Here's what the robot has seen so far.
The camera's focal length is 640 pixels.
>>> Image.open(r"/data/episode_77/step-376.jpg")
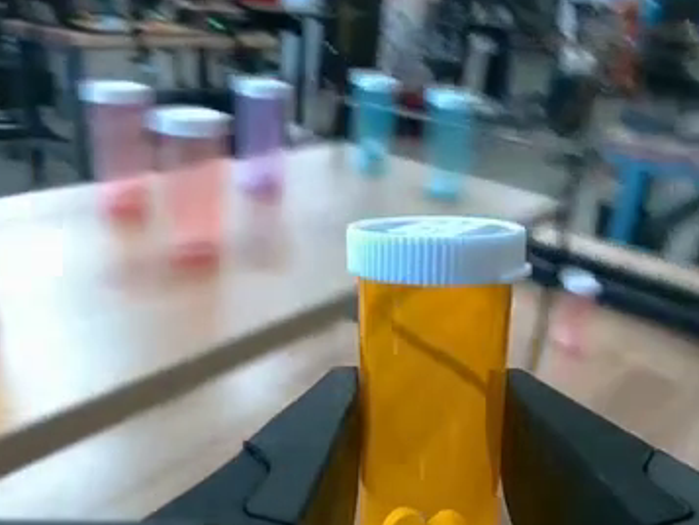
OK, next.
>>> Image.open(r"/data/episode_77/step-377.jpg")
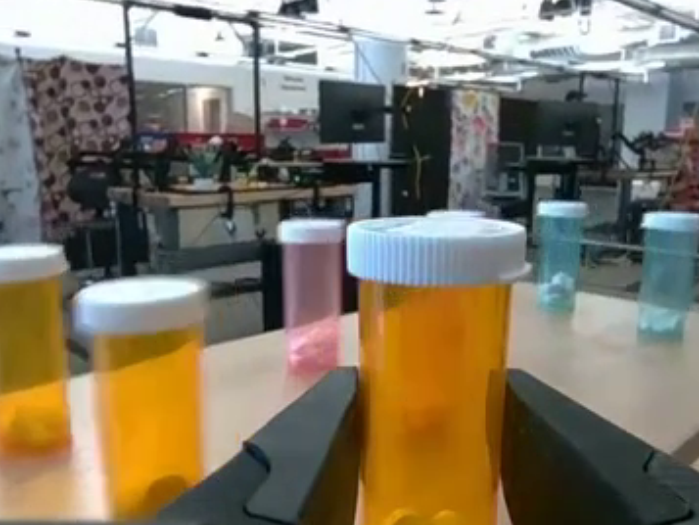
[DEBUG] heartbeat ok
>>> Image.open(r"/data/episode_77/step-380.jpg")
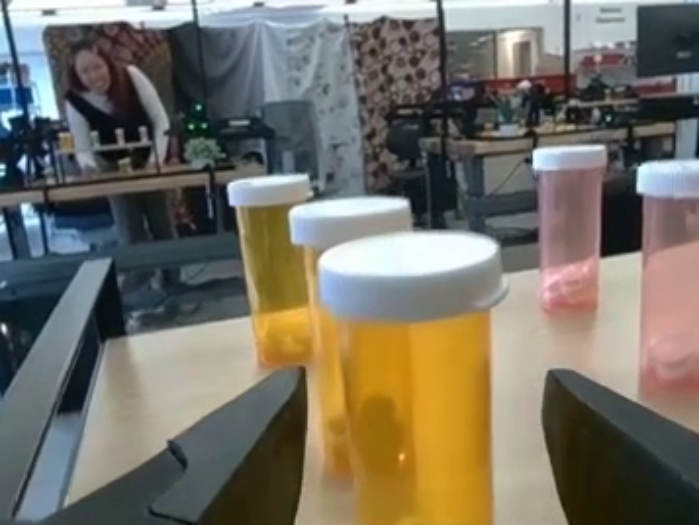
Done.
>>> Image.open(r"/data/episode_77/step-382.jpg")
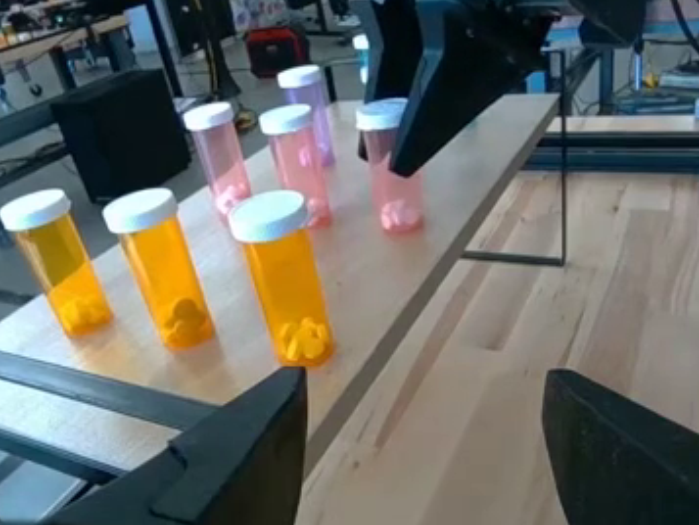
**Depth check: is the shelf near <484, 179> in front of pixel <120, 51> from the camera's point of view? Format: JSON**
{"result": true}

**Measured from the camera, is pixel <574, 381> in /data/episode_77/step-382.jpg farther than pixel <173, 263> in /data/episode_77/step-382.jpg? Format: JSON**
{"result": false}

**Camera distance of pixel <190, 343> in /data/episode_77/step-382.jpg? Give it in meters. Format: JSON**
{"result_m": 0.266}

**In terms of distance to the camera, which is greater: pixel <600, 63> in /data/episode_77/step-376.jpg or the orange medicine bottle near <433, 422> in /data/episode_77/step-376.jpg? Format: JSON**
{"result": "pixel <600, 63> in /data/episode_77/step-376.jpg"}

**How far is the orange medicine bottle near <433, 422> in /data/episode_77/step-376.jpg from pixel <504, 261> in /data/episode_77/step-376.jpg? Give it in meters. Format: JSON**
{"result_m": 0.025}

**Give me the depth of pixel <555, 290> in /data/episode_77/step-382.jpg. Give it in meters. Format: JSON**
{"result_m": 0.513}

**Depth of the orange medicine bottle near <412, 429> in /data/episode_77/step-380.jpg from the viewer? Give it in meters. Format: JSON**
{"result_m": 0.094}

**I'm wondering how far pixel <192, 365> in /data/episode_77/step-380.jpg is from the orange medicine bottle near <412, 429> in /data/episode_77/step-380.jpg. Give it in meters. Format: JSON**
{"result_m": 0.154}

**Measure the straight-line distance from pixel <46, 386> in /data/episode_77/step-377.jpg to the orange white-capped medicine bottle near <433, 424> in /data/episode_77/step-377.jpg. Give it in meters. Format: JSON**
{"result_m": 0.150}

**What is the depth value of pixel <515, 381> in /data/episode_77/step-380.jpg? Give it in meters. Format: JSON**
{"result_m": 0.190}

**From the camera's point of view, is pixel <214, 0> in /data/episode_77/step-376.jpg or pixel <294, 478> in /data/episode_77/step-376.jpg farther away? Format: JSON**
{"result": "pixel <214, 0> in /data/episode_77/step-376.jpg"}

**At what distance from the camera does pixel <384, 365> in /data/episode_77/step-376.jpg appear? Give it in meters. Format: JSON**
{"result_m": 0.092}

